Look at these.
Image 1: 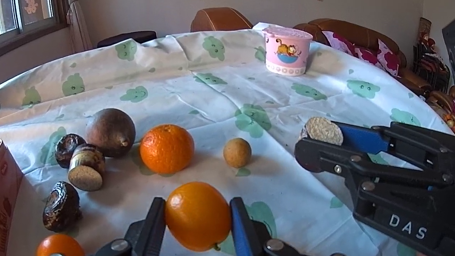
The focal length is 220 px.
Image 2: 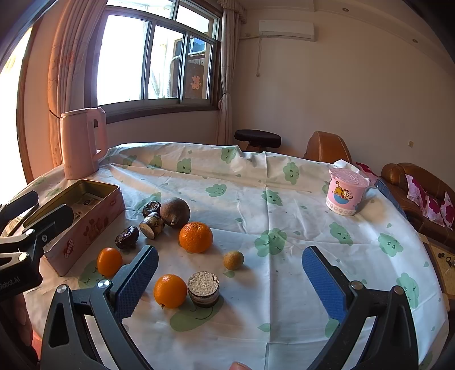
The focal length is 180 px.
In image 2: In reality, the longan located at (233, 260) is 2.6 centimetres wide.
